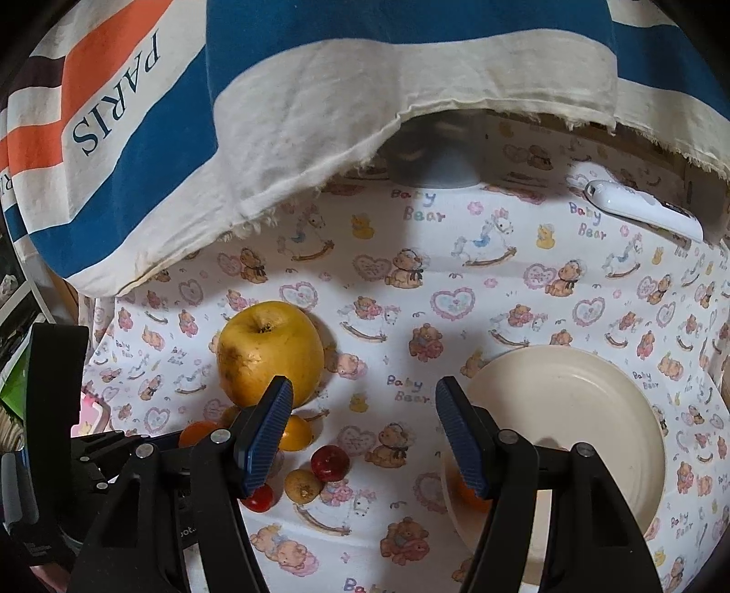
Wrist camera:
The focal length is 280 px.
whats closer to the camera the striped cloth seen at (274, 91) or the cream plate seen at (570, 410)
The striped cloth is closer.

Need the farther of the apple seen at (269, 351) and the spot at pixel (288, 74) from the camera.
That would be the apple seen at (269, 351).

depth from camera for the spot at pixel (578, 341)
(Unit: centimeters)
Close to 21.1 centimeters.

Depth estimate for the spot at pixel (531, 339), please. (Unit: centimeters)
22.1 centimeters or so.

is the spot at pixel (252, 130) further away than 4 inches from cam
No.

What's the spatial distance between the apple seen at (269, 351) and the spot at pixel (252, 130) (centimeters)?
The distance is about 14.1 centimeters.

